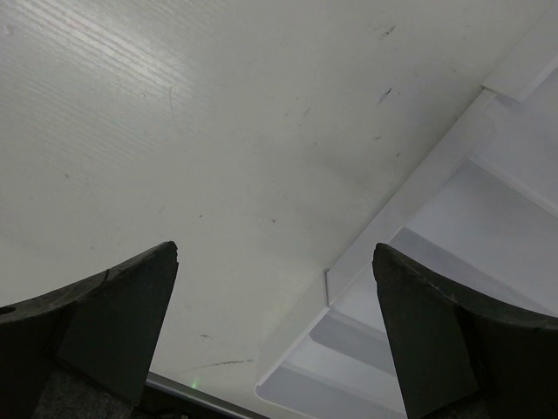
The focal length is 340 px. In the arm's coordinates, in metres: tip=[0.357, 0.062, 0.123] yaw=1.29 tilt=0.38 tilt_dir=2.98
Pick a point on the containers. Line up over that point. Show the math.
Containers: pixel (410, 209)
Spot straight below the gripper: (287, 160)
Error right in the image ~ 0.082 m
Error up in the image ~ -0.021 m
Image right, in the arm's axes = (cos(yaw), sin(yaw)) = (cos(1.29), sin(1.29)) = (0.277, 0.961)
Image up, in the arm's axes = (-sin(yaw), cos(yaw)) = (-0.961, 0.277)
Move = error right * image right + error up * image up = 0.082 * (0.277, 0.961) + (-0.021) * (-0.961, 0.277) = (0.043, 0.073) m
New position = tip + move = (0.357, 0.062) + (0.043, 0.073) = (0.400, 0.135) m
Length of the move = sqrt(0.043**2 + 0.073**2) = 0.085 m
Lined up to begin with (within 0.02 m)? 0.085 >= 0.02, so no
